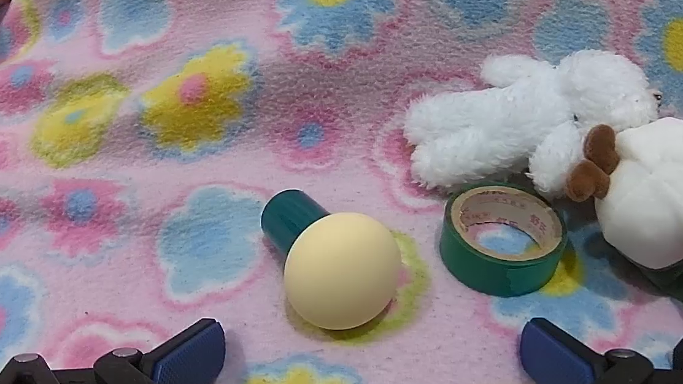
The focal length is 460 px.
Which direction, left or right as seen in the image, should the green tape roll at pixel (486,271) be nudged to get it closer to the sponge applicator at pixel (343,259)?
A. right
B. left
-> B.
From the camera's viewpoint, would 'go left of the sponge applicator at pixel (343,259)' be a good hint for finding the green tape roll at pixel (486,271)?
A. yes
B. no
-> B.
